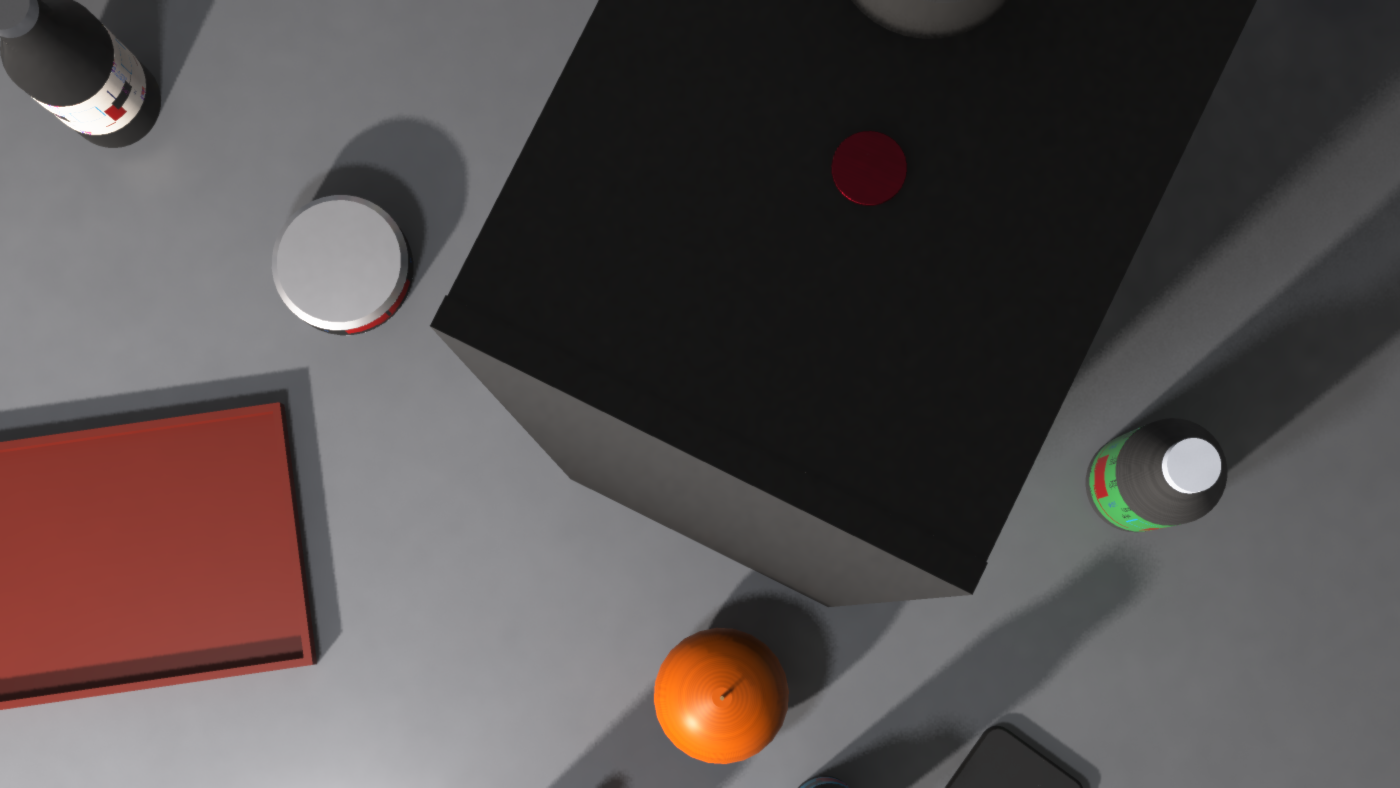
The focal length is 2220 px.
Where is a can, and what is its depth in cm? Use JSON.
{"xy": [342, 265], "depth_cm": 137.5}
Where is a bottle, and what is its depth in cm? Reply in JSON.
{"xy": [1157, 476], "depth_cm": 125.2}
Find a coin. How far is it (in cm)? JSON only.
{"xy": [869, 168], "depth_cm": 66.8}
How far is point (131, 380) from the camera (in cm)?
140.3
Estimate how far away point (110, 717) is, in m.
1.38
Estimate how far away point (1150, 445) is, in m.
1.26
